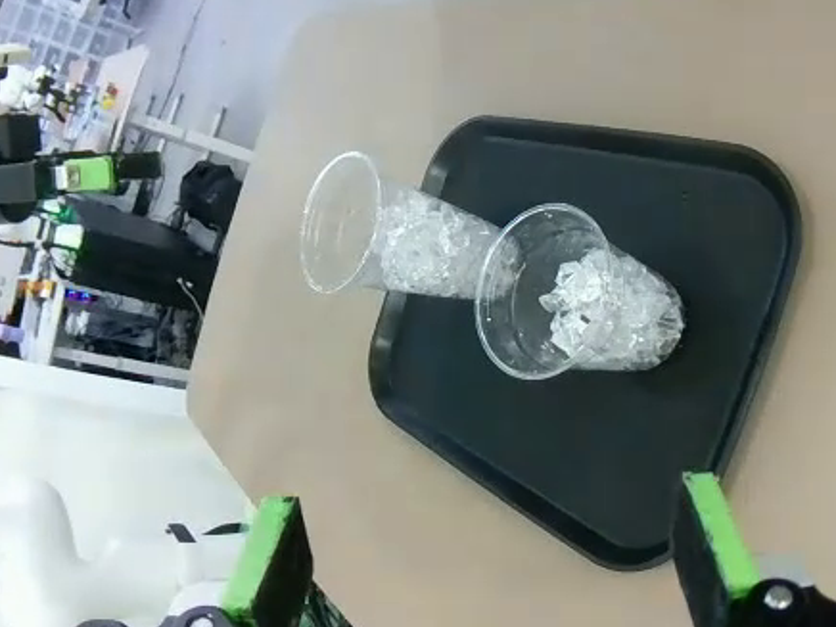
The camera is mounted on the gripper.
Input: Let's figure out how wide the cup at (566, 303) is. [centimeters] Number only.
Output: 10.7
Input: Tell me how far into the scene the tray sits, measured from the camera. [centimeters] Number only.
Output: 43.2
